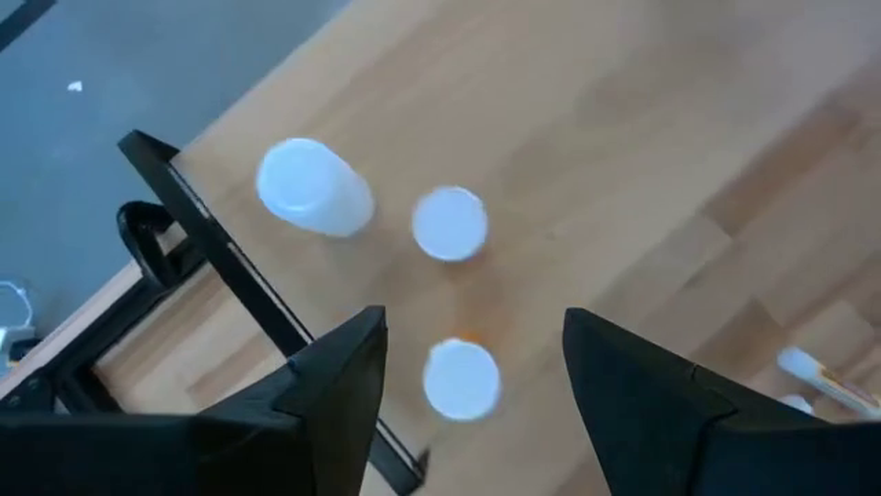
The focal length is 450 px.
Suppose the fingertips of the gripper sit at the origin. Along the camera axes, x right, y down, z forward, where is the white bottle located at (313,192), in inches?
(-2.3, -1.6, 2.1)

